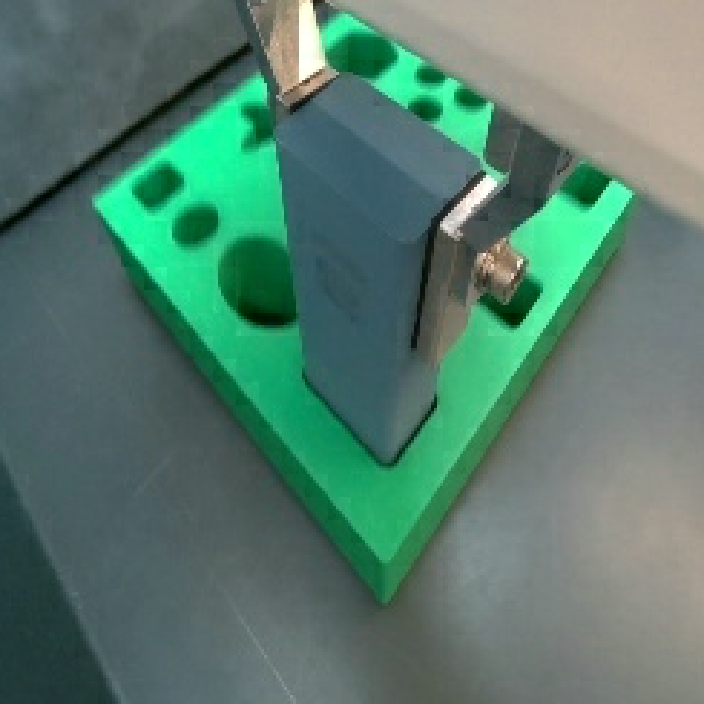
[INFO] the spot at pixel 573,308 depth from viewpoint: 0.247 m
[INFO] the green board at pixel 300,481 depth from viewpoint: 0.197 m
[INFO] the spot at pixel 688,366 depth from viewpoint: 0.247 m
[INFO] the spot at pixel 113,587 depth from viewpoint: 0.209 m
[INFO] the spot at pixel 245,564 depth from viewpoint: 0.211 m
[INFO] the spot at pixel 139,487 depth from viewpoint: 0.232 m
